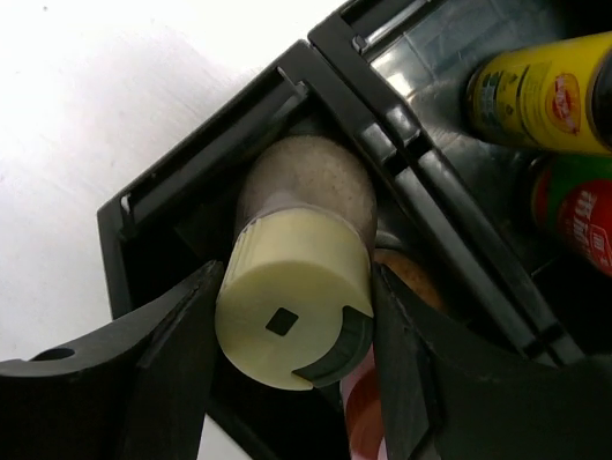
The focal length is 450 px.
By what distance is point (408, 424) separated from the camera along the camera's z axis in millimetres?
79

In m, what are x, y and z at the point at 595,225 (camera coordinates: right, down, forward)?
(0.108, -0.001, 0.165)

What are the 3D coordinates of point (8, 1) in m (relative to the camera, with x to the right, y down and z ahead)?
(-0.138, -0.106, 0.210)

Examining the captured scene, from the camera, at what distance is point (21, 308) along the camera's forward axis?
0.251m

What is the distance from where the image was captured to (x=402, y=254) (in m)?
0.236

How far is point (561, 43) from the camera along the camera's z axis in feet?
0.485

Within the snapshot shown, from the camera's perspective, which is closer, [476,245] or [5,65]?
[476,245]

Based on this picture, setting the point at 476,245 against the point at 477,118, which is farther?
the point at 477,118

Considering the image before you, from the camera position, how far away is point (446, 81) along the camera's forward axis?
0.710 feet

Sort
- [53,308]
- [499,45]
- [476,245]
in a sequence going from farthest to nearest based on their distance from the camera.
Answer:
[53,308] > [499,45] > [476,245]

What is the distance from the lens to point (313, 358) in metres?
0.134

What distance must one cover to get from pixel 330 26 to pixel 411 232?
0.109 metres

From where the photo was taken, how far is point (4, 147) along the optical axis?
228mm

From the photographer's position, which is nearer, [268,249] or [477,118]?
[268,249]

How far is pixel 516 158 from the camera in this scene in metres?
0.226

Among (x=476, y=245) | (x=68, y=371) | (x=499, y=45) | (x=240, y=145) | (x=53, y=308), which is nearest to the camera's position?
(x=68, y=371)

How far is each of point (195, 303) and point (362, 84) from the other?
0.310 ft

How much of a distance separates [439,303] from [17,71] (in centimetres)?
23.5

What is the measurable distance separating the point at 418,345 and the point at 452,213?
8.5cm

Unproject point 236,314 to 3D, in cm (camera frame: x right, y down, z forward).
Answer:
(-1.9, 2.4, 12.8)

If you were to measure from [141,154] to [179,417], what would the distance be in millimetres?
164

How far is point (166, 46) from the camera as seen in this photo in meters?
0.215

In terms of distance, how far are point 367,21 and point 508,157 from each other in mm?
104
